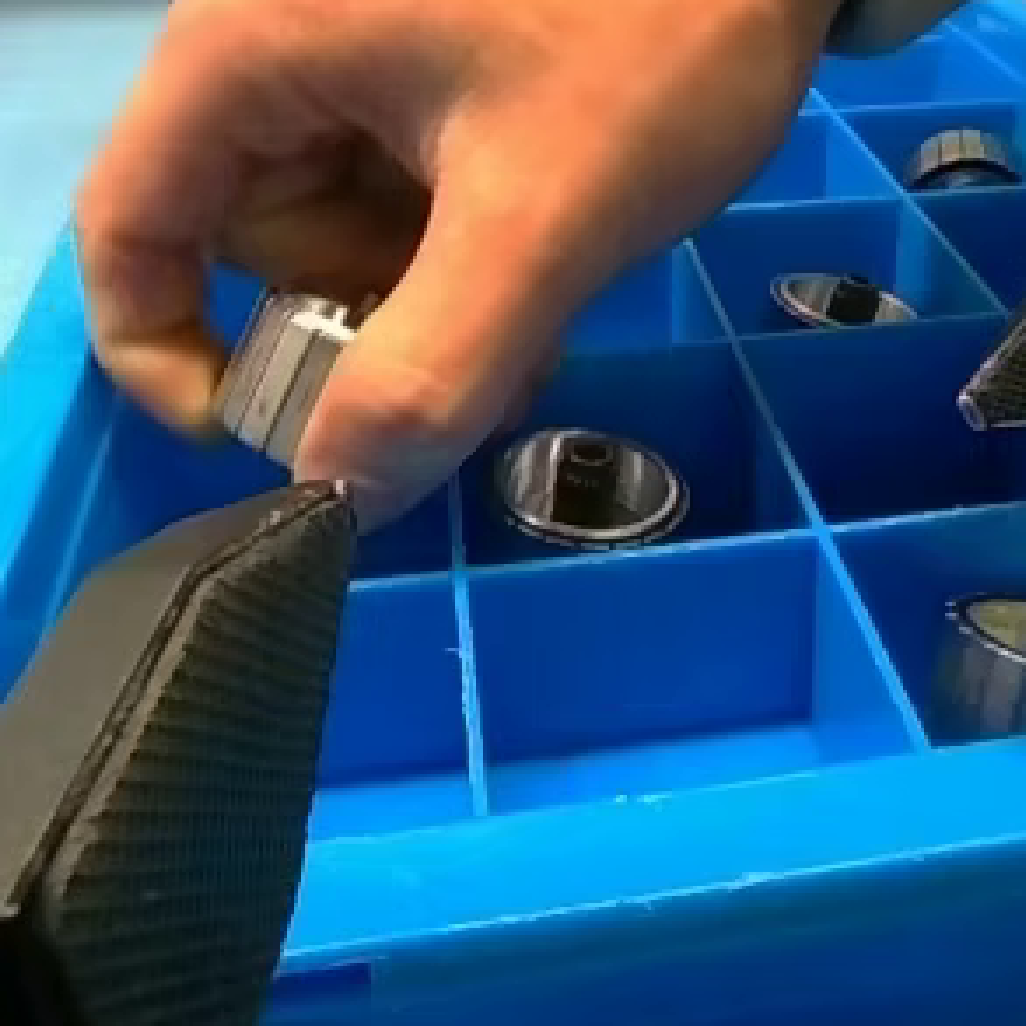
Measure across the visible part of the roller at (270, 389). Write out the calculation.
True size ≈ 2.4 cm
Endpoints: (244, 443), (316, 299)
Apparent size = √((316 − 244)² + (443 − 299)²) = 161 px
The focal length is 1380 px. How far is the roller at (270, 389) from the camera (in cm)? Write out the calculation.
Depth = focal length × true size ÷ apparent size = 1380 × 2.4 ÷ 161 = 20.6 cm
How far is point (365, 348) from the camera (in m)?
0.181
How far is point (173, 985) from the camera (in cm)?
7.0
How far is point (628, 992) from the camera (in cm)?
13.1
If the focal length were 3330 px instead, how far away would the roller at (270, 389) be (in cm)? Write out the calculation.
Depth = focal length × true size ÷ apparent size = 3330 × 2.4 ÷ 161 = 49.6 cm
